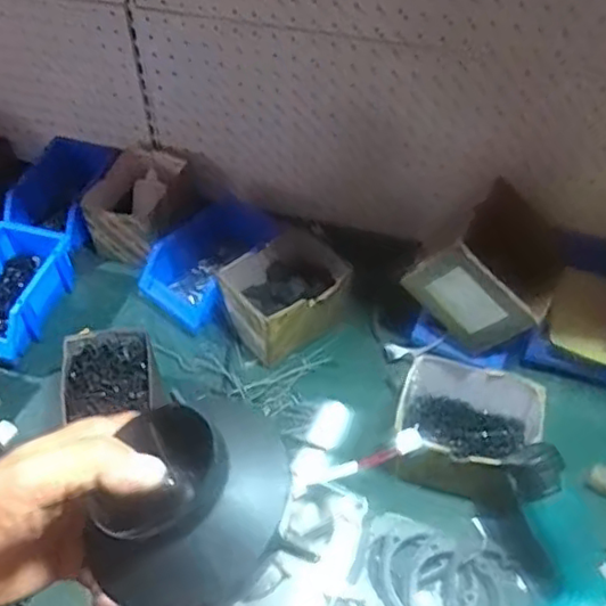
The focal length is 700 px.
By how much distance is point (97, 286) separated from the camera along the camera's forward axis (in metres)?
1.016

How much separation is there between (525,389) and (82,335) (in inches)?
20.20

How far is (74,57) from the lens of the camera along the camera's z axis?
1002 millimetres

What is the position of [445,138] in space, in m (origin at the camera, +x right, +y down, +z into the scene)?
(0.177, -0.204, 0.876)

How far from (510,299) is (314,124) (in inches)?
13.97

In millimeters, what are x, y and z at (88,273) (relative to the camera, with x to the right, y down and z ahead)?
(-315, -43, 1026)

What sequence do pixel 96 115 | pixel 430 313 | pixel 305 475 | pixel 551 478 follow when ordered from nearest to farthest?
pixel 305 475 < pixel 551 478 < pixel 430 313 < pixel 96 115

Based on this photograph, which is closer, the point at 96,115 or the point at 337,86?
the point at 337,86

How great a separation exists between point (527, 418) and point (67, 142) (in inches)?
31.25

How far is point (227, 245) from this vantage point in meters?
1.010

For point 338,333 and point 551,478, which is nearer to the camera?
point 551,478

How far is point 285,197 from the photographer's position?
102.8 centimetres

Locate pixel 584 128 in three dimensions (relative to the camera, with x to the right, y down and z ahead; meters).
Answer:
(0.324, -0.201, 0.815)

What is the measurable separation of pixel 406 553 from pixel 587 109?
0.524 meters

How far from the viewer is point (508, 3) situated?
74.0 cm

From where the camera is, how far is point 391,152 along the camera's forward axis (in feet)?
2.999

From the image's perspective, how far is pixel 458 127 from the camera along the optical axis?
2.817 ft

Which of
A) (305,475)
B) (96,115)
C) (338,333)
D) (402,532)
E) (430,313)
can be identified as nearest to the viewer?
(305,475)

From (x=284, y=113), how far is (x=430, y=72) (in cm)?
21.2

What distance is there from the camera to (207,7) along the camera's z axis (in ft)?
2.805

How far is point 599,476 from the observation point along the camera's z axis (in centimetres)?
77.7

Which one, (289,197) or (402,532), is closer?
(402,532)

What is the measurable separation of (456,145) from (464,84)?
8.4cm
